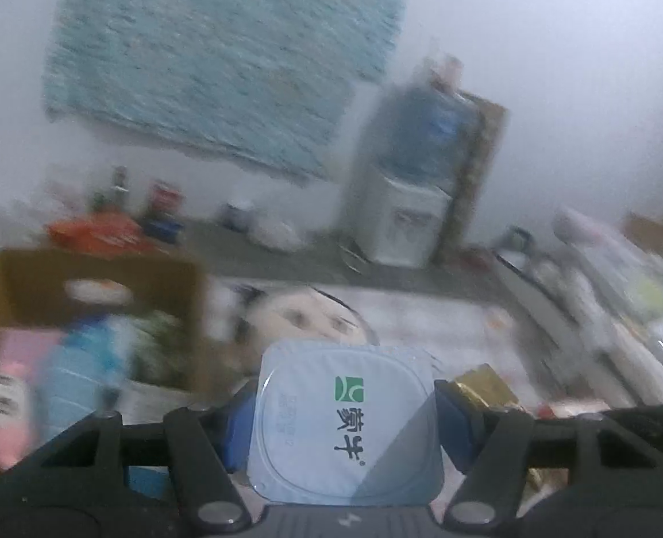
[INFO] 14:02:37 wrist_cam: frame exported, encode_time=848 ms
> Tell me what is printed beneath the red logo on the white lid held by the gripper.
The logo is green, not red; Chinese characters are beneath it.
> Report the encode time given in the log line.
The encode time was 848 ms.
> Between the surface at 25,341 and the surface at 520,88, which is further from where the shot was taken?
The surface at 520,88.
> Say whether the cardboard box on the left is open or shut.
Open
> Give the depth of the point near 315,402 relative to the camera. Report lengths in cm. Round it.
About 12 cm.
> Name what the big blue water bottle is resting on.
A white water dispenser
